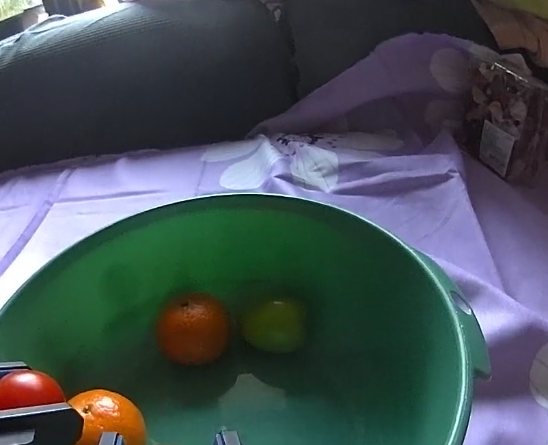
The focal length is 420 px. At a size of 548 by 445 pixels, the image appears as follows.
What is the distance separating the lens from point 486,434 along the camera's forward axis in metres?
0.18

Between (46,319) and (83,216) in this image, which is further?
(83,216)

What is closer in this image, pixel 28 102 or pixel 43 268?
pixel 43 268

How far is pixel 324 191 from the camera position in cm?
37.5

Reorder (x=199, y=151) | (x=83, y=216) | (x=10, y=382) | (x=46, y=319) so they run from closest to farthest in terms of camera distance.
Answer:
(x=10, y=382) < (x=46, y=319) < (x=83, y=216) < (x=199, y=151)

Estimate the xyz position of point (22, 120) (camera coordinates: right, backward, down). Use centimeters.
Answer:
(-34.5, -52.3, -16.9)

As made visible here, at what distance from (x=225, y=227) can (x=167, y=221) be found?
3.2 centimetres

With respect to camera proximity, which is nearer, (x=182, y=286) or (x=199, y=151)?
(x=182, y=286)

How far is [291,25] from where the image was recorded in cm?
51.2

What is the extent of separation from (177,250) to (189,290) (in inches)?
1.07

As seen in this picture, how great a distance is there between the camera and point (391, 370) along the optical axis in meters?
0.18

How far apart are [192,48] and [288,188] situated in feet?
0.91

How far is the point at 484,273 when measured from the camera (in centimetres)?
27.5

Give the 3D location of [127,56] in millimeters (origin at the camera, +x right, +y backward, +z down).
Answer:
(-176, -511, -231)

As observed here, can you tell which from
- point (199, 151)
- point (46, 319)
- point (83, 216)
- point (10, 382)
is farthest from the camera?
point (199, 151)

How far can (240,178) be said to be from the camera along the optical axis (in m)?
0.41

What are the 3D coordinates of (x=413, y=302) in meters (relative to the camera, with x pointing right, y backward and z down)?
(0.061, -0.172, 0.031)

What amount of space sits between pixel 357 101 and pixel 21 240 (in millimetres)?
398

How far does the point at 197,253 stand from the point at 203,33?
0.38m

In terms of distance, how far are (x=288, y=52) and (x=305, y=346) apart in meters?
0.41

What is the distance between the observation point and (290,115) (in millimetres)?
520

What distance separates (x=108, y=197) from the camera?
0.41 m

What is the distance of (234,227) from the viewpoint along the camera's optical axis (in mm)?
233
